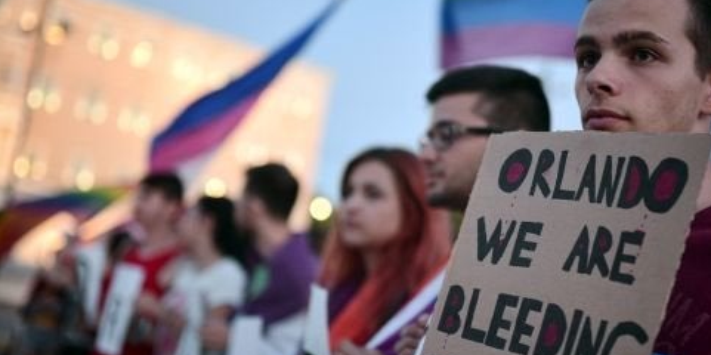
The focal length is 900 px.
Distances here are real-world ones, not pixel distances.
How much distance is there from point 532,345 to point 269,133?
54.9 meters

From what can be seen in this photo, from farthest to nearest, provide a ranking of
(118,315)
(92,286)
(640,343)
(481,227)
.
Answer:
(92,286), (118,315), (481,227), (640,343)

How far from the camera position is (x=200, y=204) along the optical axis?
509cm

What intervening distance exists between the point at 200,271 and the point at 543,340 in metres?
3.68

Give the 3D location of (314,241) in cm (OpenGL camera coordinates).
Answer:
(-44, -69, -962)

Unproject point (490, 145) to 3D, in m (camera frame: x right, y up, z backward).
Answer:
(0.24, 0.06, -1.57)

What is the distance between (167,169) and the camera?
20.4 feet

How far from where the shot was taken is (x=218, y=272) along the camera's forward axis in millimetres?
4632

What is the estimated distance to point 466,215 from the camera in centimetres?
156

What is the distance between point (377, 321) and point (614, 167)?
1.46 metres

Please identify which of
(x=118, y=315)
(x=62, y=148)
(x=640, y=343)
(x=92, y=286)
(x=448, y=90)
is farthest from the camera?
(x=62, y=148)

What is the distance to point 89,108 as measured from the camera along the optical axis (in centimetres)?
4938

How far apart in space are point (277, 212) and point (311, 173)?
54082 mm

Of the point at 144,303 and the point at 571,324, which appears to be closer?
the point at 571,324

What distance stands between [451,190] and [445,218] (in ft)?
1.85

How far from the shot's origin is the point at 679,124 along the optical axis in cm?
154

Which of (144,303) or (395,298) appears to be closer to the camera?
(395,298)

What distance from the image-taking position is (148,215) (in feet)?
18.4

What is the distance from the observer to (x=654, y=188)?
1.30 metres

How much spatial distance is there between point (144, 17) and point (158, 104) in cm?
495

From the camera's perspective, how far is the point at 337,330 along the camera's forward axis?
2.84 m

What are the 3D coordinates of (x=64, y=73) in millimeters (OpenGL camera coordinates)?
(-15431, 5527, -48491)

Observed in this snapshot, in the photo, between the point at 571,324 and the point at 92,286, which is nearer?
the point at 571,324
